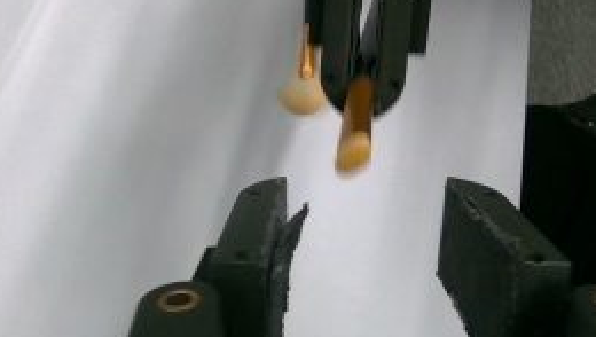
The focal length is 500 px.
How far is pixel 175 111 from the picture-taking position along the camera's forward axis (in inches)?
10.86

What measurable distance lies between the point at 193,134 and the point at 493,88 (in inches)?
6.74

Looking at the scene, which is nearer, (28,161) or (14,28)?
(28,161)

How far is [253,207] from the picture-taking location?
0.301ft

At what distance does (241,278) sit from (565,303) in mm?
47

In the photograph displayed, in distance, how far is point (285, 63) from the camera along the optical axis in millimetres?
287

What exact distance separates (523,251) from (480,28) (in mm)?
257

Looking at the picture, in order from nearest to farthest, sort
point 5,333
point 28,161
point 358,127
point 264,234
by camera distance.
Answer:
point 264,234 → point 358,127 → point 5,333 → point 28,161

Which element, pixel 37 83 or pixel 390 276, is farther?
pixel 37 83

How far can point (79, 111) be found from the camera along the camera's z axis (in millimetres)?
276

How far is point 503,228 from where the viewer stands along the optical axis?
79 mm

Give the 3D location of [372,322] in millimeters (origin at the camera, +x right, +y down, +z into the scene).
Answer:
(36, 74, 235)

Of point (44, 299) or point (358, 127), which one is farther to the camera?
point (44, 299)

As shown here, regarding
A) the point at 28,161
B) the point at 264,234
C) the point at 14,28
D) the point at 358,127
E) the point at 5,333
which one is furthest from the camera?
the point at 14,28

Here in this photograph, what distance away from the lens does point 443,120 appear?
0.275 m

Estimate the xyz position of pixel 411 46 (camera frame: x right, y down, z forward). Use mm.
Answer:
(34, -36, 149)

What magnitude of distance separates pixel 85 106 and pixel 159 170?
5.7 centimetres

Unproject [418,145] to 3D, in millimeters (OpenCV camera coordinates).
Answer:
(66, -12, 269)

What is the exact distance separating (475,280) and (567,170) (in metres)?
0.335

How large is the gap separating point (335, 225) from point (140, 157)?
0.108 metres

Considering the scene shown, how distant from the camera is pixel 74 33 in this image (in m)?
0.294

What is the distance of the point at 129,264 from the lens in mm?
245

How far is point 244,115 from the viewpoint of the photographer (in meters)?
0.275
